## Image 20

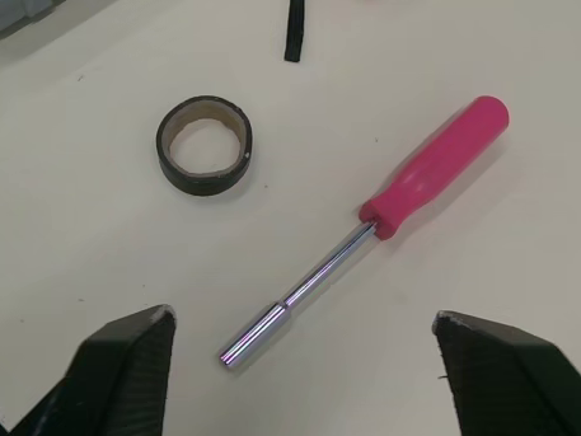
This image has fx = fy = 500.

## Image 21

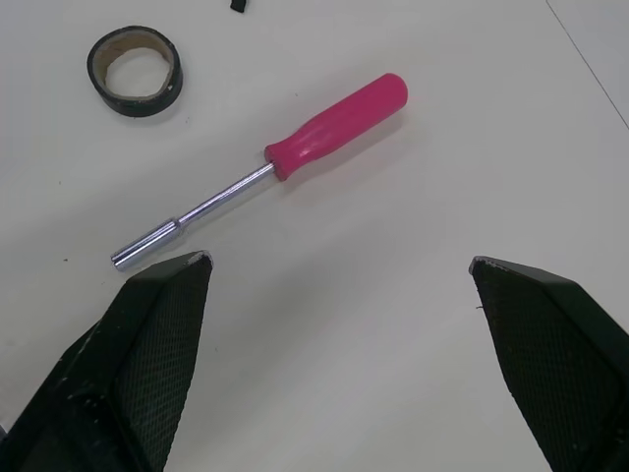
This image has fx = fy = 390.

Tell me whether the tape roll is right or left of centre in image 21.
left
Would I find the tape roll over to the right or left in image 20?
left
